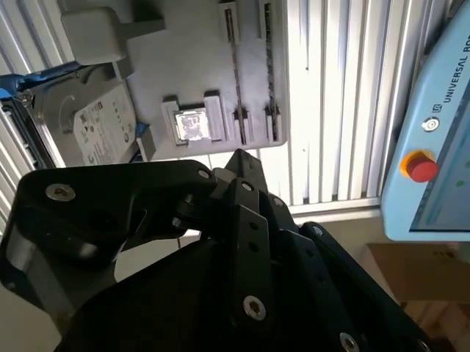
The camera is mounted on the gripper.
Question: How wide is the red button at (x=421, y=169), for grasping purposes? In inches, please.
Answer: 1.3 inches.

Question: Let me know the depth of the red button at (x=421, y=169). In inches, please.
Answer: 12.5 inches.

